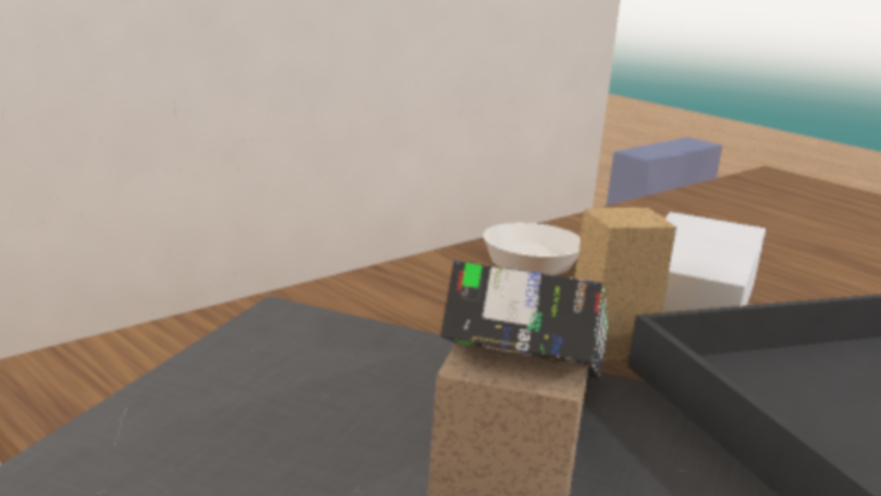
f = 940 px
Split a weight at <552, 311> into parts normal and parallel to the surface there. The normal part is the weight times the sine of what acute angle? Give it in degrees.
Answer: 28
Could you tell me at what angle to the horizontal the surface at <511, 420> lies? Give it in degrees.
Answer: 90
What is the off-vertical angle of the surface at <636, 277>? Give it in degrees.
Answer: 0
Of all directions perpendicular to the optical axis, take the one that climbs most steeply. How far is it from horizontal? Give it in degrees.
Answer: 71
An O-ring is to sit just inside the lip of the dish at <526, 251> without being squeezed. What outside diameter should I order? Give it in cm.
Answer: 8.0
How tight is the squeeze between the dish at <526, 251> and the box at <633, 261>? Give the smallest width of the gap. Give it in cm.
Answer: 10.5
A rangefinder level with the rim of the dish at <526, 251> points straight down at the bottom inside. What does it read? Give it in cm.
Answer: 1.5
